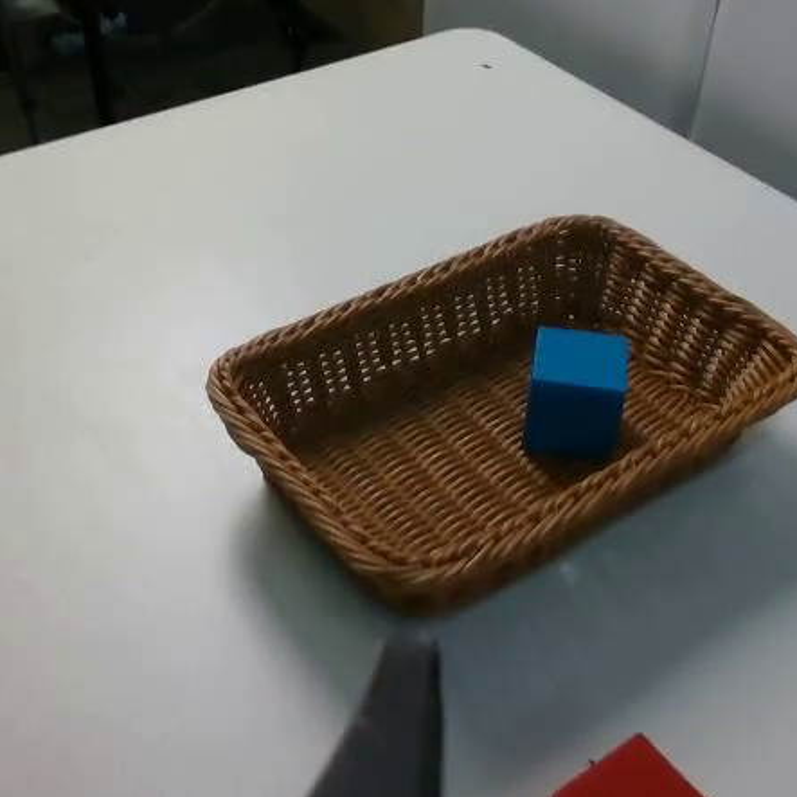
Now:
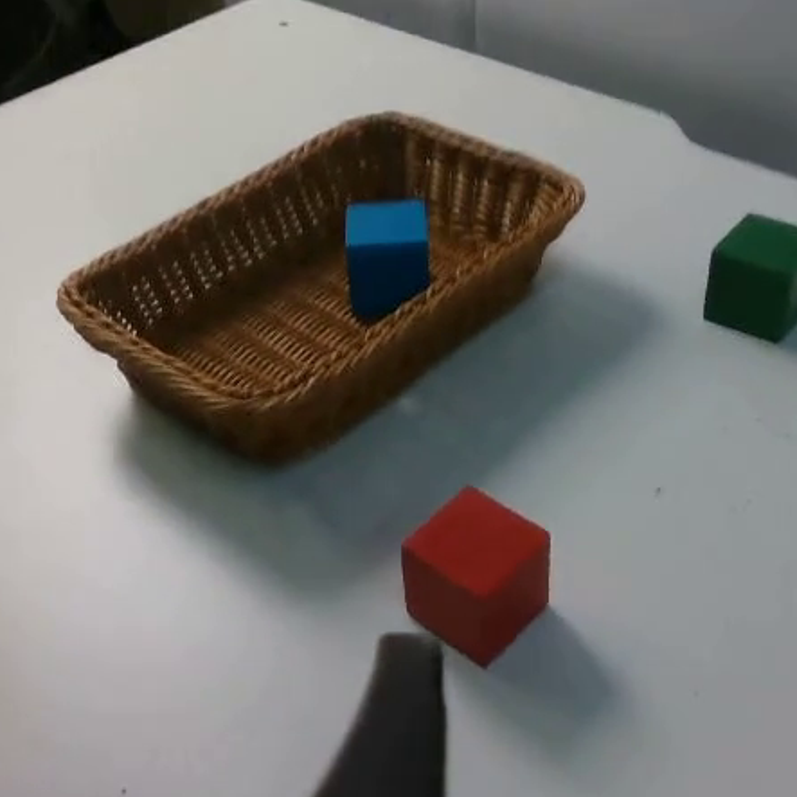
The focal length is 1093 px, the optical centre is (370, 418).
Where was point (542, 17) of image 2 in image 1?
[777, 114]
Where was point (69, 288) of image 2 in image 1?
[222, 370]
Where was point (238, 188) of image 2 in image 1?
[421, 278]
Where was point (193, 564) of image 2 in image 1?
[302, 726]
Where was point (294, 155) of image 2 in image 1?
[486, 249]
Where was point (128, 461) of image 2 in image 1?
[247, 570]
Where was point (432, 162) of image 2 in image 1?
[638, 282]
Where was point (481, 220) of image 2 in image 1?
[682, 359]
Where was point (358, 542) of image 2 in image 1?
[492, 744]
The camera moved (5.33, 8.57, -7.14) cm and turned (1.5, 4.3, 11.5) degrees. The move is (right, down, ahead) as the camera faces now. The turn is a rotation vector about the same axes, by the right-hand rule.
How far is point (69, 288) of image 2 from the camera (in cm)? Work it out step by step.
In image 1: (222, 370)
Lens distortion: small
Without the rotation = (222, 370) rotated by (-1.5, -4.3, -11.5) degrees = (134, 437)
Shift in y = 437 - 288 = 149 px
Pixels from centre = 437 - 418 = 19 px
Depth = (focal length · move down - pixels from centre · move ahead) / shift = (1093 · 8.57 - 19 · (-7.14)) / 149 = (9367.01 - (-135.66)) / 149 = 9502.67 / 149 = 63.8 cm
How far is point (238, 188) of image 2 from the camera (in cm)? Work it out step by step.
In image 1: (421, 278)
Lens distortion: small
Without the rotation = (421, 278) rotated by (-1.5, -4.3, -11.5) degrees = (313, 308)
Shift in y = 308 - 188 = 120 px
Pixels from centre = 308 - 418 = -110 px
Depth = (focal length · move down - pixels from centre · move ahead) / shift = (1093 · 8.57 - (-110) · (-7.14)) / 120 = (9367.01 - 785.4) / 120 = 8581.61 / 120 = 71.5 cm
